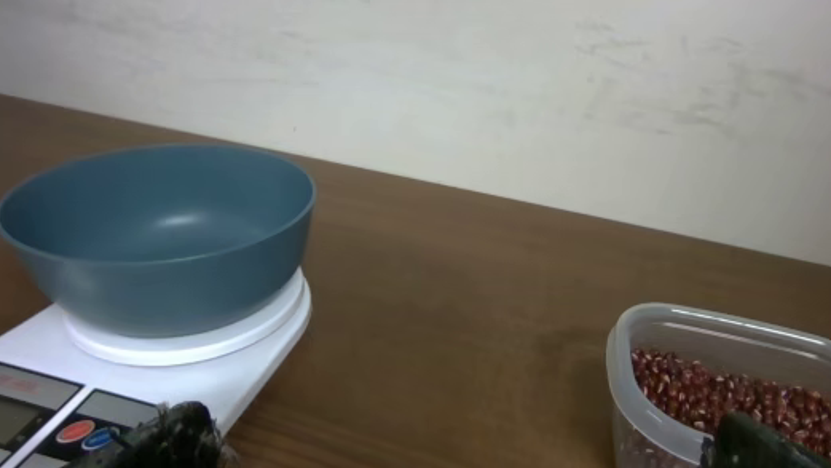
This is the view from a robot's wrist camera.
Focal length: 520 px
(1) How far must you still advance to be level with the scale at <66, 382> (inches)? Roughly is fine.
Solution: 6 in
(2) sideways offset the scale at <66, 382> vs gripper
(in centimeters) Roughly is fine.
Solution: 22 cm to the left
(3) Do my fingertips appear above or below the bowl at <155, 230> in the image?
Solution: below
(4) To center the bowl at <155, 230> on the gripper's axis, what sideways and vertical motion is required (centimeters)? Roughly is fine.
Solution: 23 cm to the left; 8 cm down
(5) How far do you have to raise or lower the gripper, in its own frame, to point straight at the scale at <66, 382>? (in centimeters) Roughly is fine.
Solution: 11 cm down
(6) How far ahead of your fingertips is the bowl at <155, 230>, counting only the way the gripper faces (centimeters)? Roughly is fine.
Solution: 27 cm
